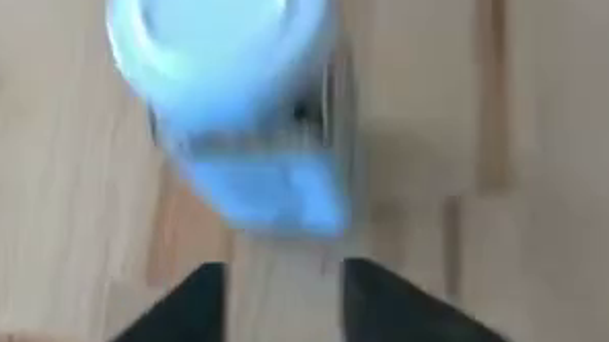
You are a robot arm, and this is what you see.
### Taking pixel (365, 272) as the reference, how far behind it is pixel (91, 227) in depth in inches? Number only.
5.2

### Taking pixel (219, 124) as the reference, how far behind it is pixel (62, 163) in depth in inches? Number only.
4.3

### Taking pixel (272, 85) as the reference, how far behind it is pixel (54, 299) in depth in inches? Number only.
4.0

